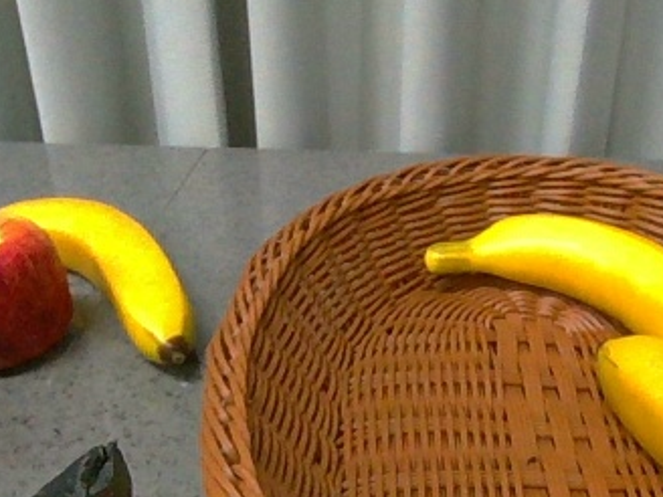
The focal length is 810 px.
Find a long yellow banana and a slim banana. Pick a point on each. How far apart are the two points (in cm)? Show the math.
Long yellow banana: at (106, 245), depth ≈ 41.1 cm
Slim banana: at (603, 265), depth ≈ 37.8 cm
Offset across the image ≈ 24.5 cm
Depth offset = 41.1 − 37.8 = 3.3 cm
Total distance = √(offset across the image² + depth offset²) = √(24.5² + 3.3²) = 24.7 cm
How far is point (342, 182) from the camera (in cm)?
57.2
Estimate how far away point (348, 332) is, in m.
0.372
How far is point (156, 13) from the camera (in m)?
0.605
